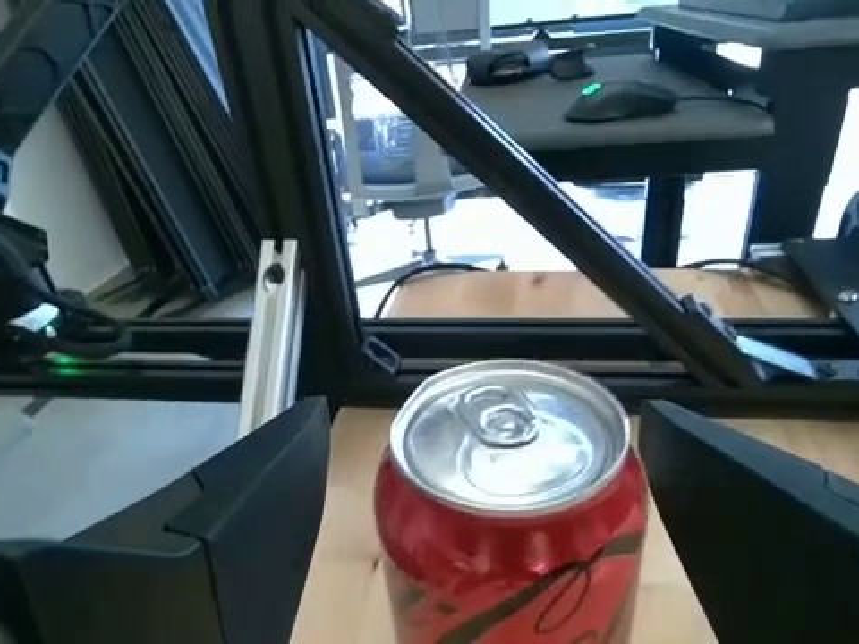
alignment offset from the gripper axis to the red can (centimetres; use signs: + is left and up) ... [-0.1, -1.0]
